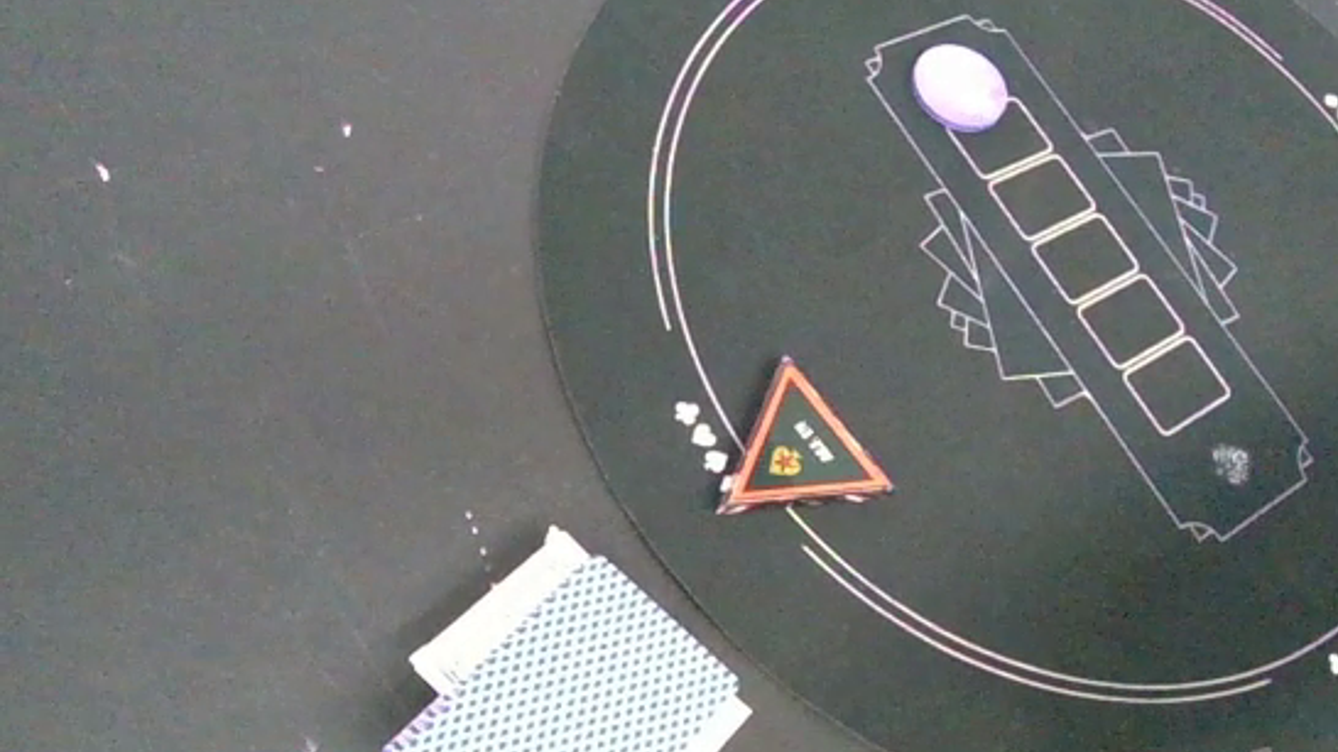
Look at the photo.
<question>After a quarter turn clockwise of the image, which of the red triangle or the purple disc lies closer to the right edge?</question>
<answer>The purple disc</answer>
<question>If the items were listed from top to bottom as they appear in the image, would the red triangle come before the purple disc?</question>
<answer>No</answer>
